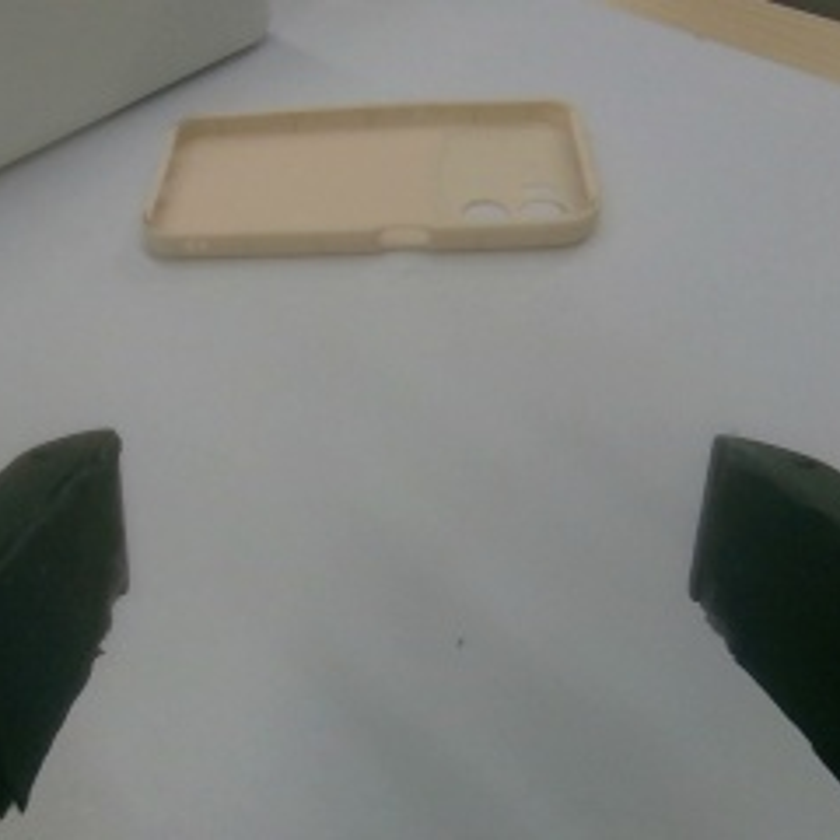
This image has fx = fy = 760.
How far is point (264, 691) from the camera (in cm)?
18.3
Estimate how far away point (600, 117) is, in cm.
30.5
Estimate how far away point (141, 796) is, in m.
0.17
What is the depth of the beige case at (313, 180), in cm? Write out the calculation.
Physical size ≈ 16.6 cm
Edges: (160, 186), (594, 171)
Size in the image = √((594 - 160)² + (186 - 171)²) = 434 px
Distance from the camera = focal length · physical size / size in the image = 760 · 16.6 / 434 = 29.1 cm
